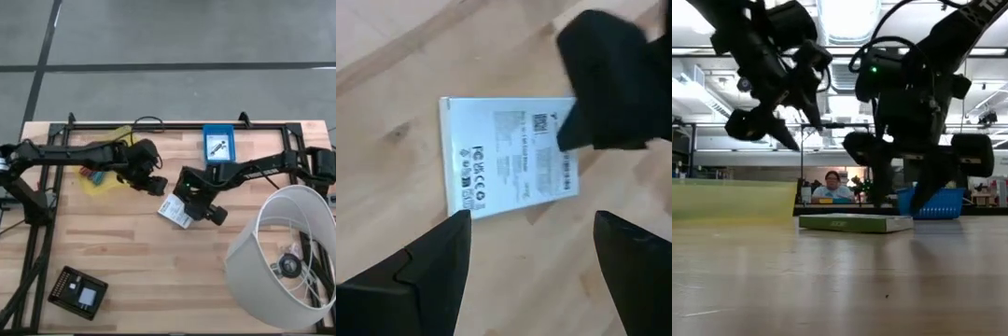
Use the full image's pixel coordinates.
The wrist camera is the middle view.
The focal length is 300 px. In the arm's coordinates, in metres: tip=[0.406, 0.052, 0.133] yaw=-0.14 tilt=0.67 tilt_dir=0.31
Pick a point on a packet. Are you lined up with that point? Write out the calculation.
Packet: at (509, 153)
Going straight down, the gripper lands at: (420, 188)
Gap right in the picture ≈ 0.060 m
Gap up in the picture ≈ 0.024 m
Picture right, in the arm's axes = (cos(yaw), sin(yaw)) = (cos(-0.14), sin(-0.14)) = (0.990, -0.140)
Picture up, in the arm's axes = (-sin(yaw), cos(yaw)) = (0.140, 0.990)
Move = gap right × picture right + gap up × picture up = 0.060 × (0.990, -0.140) + 0.024 × (0.140, 0.990) = (0.063, 0.015) m
New position = tip + move = (0.406, 0.052) + (0.063, 0.015) = (0.469, 0.067) m
Distance to move = √(0.063² + 0.015²) = 0.065 m
Lined up (within 0.02 m)? 0.065 ≥ 0.02, so no
